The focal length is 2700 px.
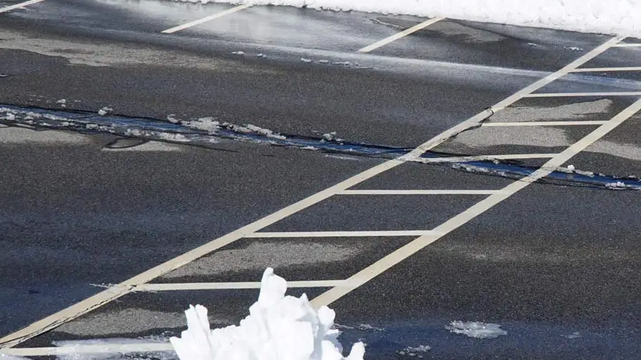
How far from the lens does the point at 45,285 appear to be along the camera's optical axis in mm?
16929

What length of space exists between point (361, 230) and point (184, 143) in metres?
4.74

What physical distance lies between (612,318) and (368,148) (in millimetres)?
7904

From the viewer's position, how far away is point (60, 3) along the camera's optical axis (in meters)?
37.1

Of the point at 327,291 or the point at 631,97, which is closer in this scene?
the point at 327,291

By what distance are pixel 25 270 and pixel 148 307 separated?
155 centimetres

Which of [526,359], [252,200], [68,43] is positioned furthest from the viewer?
[68,43]

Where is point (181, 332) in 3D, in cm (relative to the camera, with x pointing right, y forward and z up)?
(-78, 1528, -86)

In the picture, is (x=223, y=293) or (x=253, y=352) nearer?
(x=253, y=352)

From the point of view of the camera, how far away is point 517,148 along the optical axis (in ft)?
79.2

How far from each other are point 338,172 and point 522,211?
2.39 m

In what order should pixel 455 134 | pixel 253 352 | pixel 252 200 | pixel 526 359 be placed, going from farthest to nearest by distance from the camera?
pixel 455 134 > pixel 252 200 > pixel 526 359 > pixel 253 352

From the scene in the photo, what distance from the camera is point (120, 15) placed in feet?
117

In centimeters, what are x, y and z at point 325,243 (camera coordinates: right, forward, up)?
(3, 1886, -44)

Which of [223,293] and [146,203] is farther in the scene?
[146,203]

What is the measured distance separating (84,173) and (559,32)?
44.3 ft

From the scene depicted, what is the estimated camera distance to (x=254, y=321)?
1011 centimetres

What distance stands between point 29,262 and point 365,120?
27.3 ft

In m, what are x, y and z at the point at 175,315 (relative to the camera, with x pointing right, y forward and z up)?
(-0.85, 15.98, -0.80)

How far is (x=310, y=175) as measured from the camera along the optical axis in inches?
877

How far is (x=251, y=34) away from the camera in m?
33.4

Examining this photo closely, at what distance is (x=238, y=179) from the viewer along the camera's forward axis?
22.0m

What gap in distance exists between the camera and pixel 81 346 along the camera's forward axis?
14.9 meters
